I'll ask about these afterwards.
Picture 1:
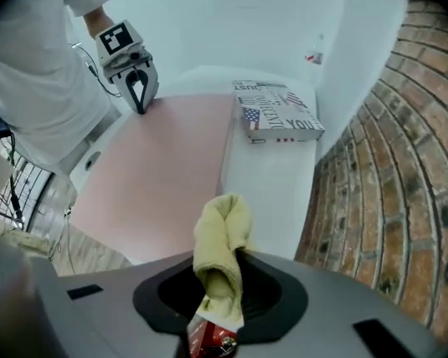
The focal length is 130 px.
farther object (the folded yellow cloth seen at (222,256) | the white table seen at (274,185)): white table
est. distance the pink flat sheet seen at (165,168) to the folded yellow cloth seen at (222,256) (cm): 13.8
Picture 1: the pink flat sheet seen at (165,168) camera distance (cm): 16.6
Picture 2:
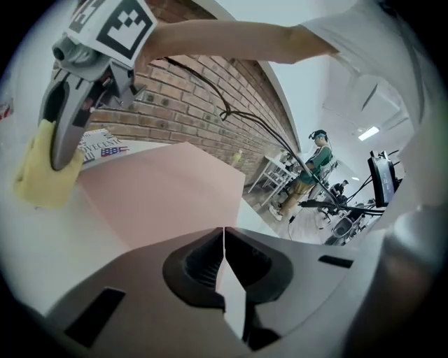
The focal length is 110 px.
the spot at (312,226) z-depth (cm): 216.1
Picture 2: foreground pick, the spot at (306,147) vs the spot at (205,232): spot at (205,232)
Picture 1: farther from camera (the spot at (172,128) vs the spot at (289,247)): spot at (172,128)
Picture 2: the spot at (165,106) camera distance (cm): 44.8
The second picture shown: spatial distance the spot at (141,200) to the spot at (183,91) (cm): 59.6
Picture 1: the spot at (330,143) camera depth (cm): 55.0
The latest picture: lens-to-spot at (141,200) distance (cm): 12.0
